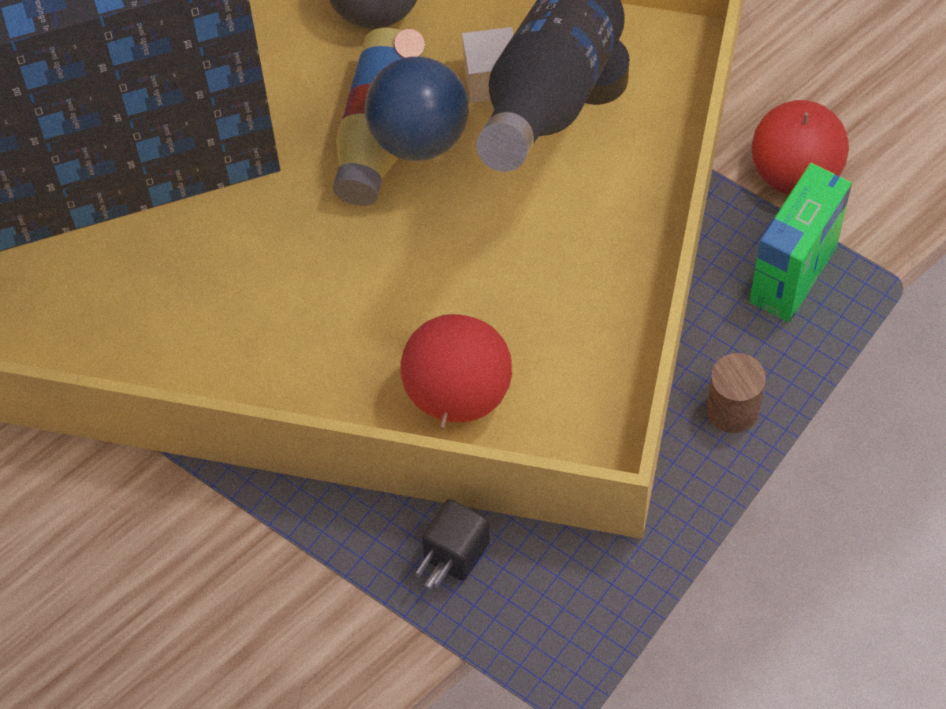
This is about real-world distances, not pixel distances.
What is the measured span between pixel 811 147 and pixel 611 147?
140mm

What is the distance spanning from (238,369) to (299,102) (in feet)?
0.676

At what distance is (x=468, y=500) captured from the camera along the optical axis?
1.344m

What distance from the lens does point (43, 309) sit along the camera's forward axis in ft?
4.668

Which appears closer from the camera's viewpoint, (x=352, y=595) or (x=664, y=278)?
(x=352, y=595)

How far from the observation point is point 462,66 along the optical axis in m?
1.506

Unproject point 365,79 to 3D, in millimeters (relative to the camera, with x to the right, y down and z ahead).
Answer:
(-71, -181, 1453)

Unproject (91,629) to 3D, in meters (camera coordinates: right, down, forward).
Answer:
(-0.228, 0.165, 1.321)

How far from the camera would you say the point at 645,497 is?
1.287 m

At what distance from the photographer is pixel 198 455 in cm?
137.0

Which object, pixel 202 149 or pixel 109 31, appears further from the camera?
pixel 202 149

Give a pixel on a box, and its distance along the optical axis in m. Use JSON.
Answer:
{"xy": [799, 242], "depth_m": 1.346}

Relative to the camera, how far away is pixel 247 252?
144.0cm

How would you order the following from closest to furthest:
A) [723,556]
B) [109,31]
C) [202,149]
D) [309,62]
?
[109,31]
[202,149]
[309,62]
[723,556]

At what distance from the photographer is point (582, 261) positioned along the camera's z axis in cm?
143.0

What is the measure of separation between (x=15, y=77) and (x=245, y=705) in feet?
1.290

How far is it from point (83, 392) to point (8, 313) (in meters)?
0.129

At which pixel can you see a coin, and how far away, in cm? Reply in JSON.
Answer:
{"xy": [409, 43], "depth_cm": 146.2}

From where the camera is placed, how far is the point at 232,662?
4.296 feet
